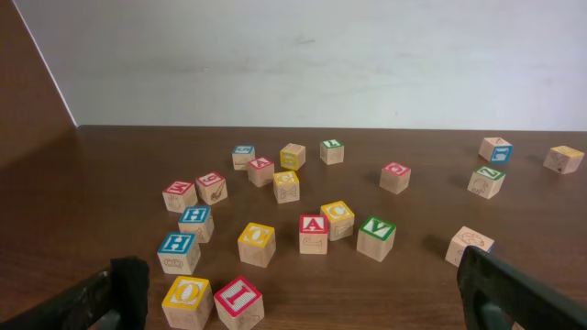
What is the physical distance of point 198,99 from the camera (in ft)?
2.034

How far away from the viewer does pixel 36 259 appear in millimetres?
326

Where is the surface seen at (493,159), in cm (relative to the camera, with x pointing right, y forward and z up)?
(32.6, 48.2, 0.9)

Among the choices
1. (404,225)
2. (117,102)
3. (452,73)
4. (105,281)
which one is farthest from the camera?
(117,102)

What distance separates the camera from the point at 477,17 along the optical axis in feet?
1.637

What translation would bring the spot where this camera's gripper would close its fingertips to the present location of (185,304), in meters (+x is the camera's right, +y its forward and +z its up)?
(-0.088, 0.147, -0.080)

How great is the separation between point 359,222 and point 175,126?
47.0 cm

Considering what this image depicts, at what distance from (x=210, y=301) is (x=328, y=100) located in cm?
44.1

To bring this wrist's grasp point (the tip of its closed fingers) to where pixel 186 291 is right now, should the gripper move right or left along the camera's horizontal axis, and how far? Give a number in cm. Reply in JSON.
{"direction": "left", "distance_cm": 9.1}

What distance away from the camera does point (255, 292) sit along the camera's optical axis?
25.0 centimetres

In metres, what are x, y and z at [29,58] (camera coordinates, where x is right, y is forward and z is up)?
(-0.515, 0.575, 0.209)

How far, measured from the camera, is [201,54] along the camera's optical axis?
57.2 centimetres

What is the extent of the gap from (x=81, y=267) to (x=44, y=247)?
0.068m

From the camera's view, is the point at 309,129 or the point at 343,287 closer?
the point at 343,287

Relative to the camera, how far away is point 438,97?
0.573m

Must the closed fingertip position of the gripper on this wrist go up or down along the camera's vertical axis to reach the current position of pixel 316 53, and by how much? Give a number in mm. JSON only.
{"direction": "up", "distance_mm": 242}

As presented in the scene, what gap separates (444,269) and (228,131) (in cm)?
46.9

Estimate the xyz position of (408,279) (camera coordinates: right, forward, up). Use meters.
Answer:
(0.113, 0.294, -0.113)

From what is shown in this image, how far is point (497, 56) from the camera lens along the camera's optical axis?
0.527 meters

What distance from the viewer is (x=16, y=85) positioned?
21.51 inches

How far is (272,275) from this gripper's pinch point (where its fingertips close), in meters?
0.222

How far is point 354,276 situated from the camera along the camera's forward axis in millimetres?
299

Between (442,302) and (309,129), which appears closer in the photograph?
(442,302)

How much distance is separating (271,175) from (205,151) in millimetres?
168

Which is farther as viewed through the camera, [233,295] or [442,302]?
[442,302]

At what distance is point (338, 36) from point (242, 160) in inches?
11.15

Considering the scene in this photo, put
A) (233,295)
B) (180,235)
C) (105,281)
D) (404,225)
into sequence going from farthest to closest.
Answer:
(404,225)
(180,235)
(233,295)
(105,281)
